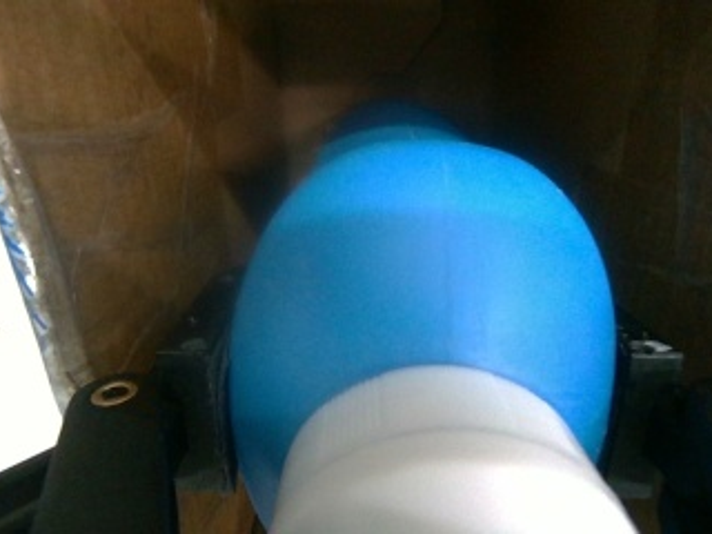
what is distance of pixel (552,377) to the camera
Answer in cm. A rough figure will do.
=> 7 centimeters.
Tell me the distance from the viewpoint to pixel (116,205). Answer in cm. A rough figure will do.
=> 7 centimeters.
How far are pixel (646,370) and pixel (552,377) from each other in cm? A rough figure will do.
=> 2 centimeters.
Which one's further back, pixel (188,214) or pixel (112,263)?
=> Pixel (188,214).
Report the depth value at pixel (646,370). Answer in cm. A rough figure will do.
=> 8 centimeters.
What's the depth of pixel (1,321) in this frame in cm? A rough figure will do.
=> 26 centimeters.
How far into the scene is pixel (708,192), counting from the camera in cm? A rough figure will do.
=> 8 centimeters.
